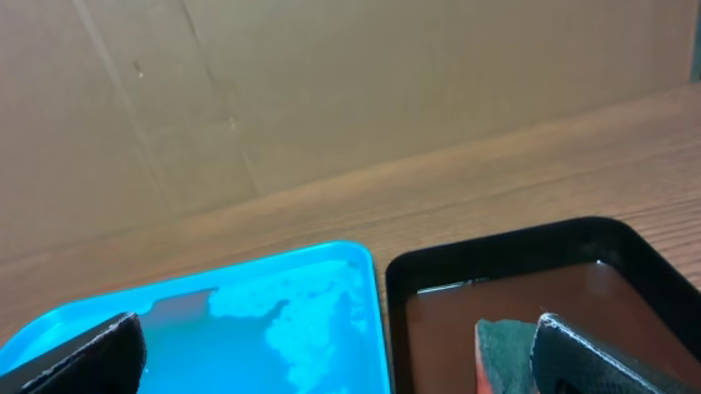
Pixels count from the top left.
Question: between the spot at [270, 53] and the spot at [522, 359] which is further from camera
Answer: The spot at [270, 53]

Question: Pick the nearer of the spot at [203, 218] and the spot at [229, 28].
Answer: The spot at [229, 28]

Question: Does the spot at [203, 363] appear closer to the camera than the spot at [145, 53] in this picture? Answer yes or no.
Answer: Yes

